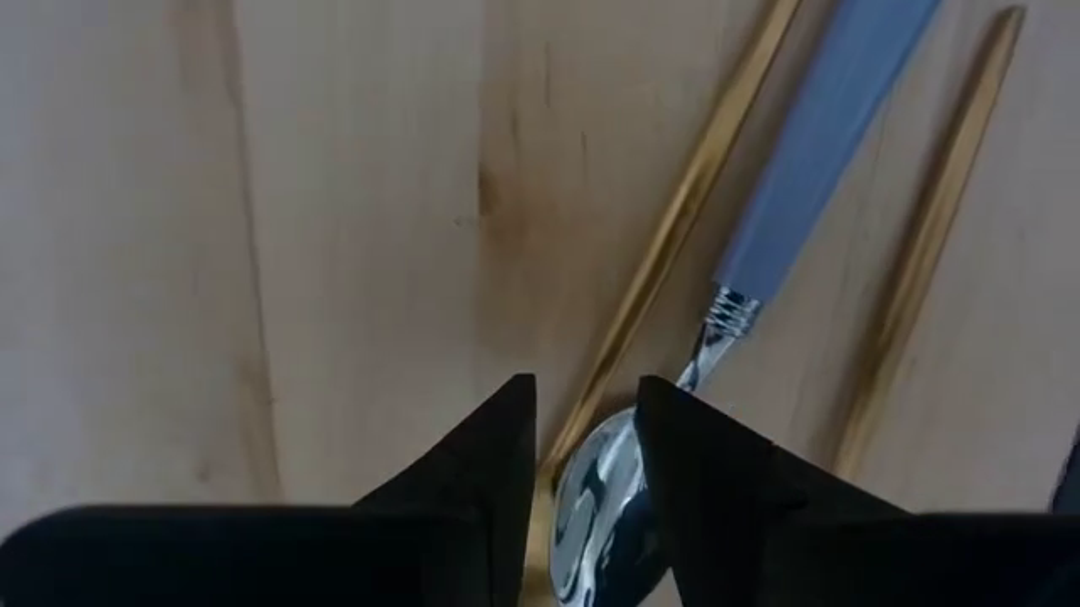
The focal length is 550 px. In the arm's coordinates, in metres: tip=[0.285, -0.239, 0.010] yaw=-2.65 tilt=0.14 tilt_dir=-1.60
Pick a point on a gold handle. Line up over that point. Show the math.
Gold handle: pixel (667, 221)
Where the gripper would land: (584, 380)
Error right in the picture: about 0.017 m
Error up in the picture: about 0.035 m
Picture right, in the arm's axes = (cos(yaw), sin(yaw)) = (cos(-2.65), sin(-2.65)) = (-0.882, -0.472)
Picture up, in the arm's axes = (-sin(yaw), cos(yaw)) = (0.472, -0.882)
Move = error right * picture right + error up * picture up = 0.017 * (-0.882, -0.472) + 0.035 * (0.472, -0.882) = (0.002, -0.039) m
Target = tip + move = (0.285, -0.239) + (0.002, -0.039) = (0.287, -0.278) m
Distance to move = sqrt(0.002^2 + (-0.039)^2) = 0.039 m
Lined up before the move (within 0.02 m)? 0.039 >= 0.02, so no
